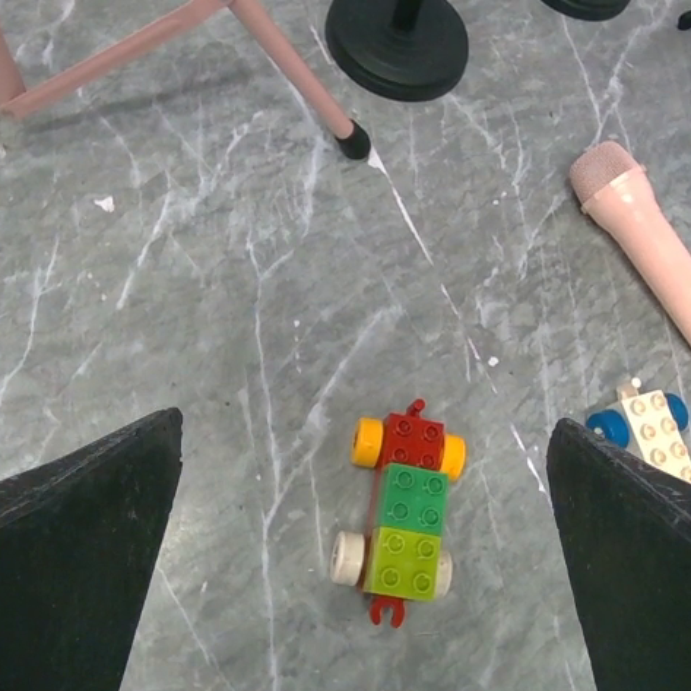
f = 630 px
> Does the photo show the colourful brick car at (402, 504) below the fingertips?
Yes.
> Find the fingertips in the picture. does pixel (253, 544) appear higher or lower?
Pixel (253, 544) is lower in the picture.
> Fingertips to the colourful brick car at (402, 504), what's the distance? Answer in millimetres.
174 mm away.
